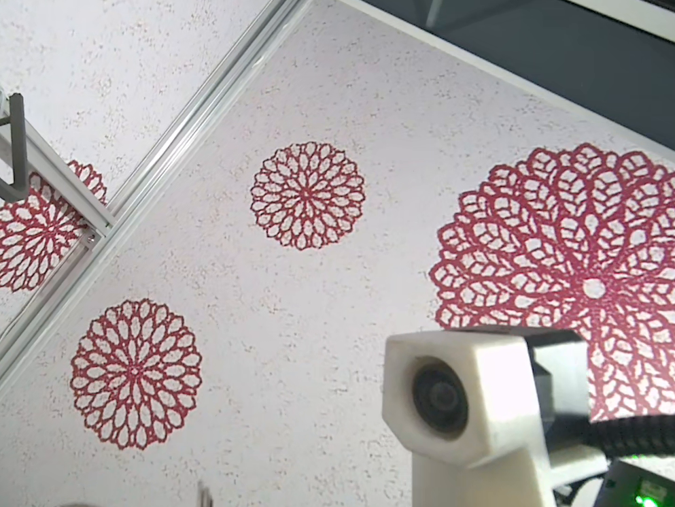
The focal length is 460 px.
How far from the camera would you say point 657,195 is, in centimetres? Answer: 75.0 cm
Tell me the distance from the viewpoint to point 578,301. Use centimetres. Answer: 70.4 cm
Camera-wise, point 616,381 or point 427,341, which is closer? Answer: point 427,341
